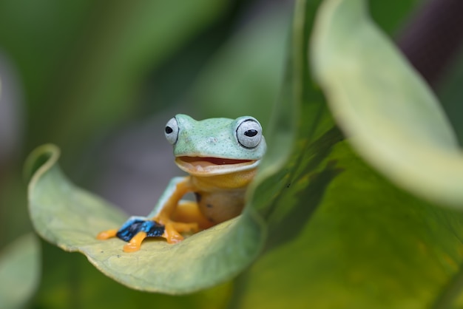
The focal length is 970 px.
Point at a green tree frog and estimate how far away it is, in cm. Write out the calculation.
Location: (206, 178)
Opposite edges: (134, 250), (255, 119)
Size in pixels = √((255 − 134)² + (250 − 119)²) = 178 px
Physical size ≈ 4.3 cm
Distance from the camera = focal length × physical size ÷ size in pixels = 970 × 4.3 ÷ 178 = 23.4 cm
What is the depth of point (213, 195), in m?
0.24
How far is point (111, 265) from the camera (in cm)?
18.6
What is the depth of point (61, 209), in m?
0.22
